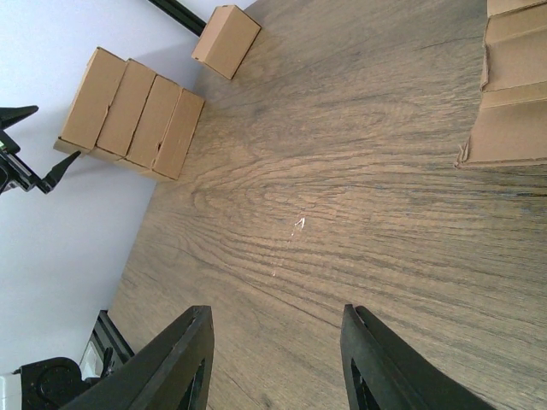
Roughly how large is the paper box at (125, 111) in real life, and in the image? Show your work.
True size ≈ 19.2 cm
Endpoints: (106, 160), (144, 65)
Size in pixels = √((144 − 106)² + (160 − 65)²) = 102 px
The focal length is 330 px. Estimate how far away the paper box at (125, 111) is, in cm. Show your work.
Depth = focal length × true size / size in pixels = 330 × 19.2 / 102 = 62.1 cm
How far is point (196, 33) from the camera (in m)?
0.858
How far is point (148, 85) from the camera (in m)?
0.631
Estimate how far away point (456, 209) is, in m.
0.236
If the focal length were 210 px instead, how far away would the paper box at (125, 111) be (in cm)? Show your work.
Depth = focal length × true size / size in pixels = 210 × 19.2 / 102 = 39.5 cm
